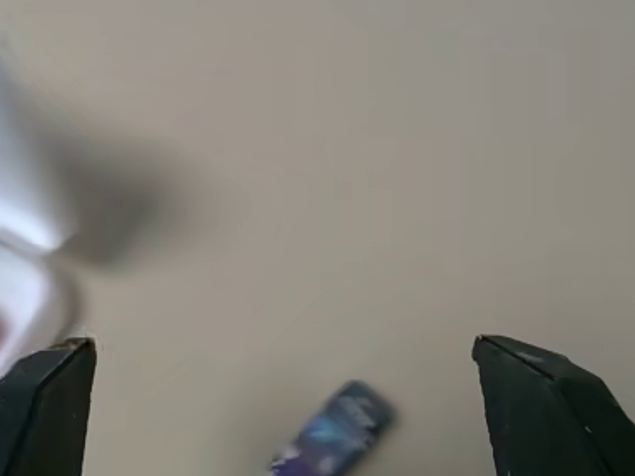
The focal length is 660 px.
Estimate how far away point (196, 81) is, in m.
0.247
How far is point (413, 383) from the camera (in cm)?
20.1
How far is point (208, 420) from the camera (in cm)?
20.4
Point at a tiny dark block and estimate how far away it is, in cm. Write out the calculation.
Pixel: (328, 450)
Endpoints: (303, 426), (350, 469)
Apparent size = sqrt((350 - 303)^2 + (469 - 426)^2) = 64 px
True size: about 1.9 cm
Depth = focal length * true size / apparent size = 660 * 1.9 / 64 = 19.6 cm
